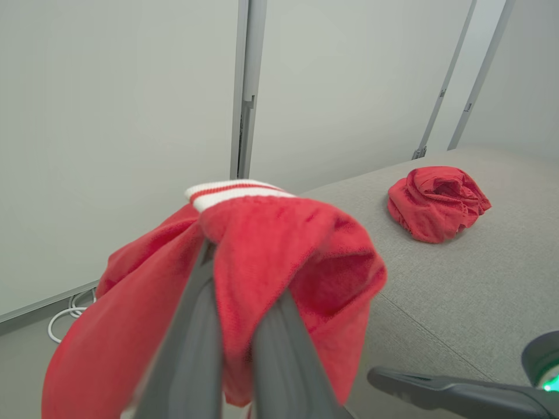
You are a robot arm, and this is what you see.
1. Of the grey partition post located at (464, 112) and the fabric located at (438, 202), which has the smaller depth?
The fabric.
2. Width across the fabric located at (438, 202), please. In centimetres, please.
13.5cm.
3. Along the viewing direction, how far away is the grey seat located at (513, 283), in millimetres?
379mm.
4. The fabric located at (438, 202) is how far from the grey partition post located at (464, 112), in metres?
1.167m.
